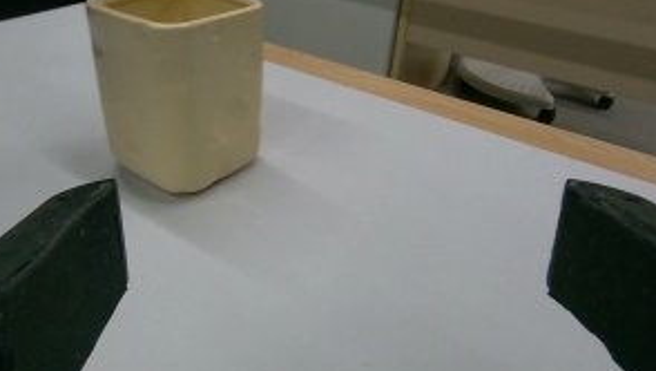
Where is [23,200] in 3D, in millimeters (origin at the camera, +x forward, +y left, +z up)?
(281, 185, -9)

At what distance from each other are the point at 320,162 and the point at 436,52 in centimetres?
160.6

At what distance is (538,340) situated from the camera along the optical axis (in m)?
0.24

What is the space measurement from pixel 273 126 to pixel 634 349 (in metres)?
0.33

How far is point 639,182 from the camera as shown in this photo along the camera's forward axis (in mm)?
364

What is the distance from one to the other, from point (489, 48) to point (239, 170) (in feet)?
4.17

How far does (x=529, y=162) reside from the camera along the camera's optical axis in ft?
1.22

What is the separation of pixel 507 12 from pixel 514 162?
1.13m

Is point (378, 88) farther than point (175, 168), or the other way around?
point (378, 88)

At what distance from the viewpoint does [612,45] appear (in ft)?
4.11

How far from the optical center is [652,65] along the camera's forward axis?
1229mm

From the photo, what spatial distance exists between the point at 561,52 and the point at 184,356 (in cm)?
137.7

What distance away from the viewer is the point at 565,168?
0.37 metres

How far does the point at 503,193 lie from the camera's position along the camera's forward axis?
0.34 m

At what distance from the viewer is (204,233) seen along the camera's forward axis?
274mm

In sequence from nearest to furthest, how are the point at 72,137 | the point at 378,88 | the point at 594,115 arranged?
the point at 72,137
the point at 378,88
the point at 594,115

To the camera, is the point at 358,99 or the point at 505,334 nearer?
the point at 505,334

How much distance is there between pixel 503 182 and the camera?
347 mm

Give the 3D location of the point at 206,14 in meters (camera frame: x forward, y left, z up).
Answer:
(0.310, 0.080, 0.112)

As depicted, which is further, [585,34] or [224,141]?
[585,34]

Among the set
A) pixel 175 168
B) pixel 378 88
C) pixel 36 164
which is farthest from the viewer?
pixel 378 88

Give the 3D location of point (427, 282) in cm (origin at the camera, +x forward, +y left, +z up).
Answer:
(26.0, -5.1, -5.1)

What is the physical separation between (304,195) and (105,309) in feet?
0.76
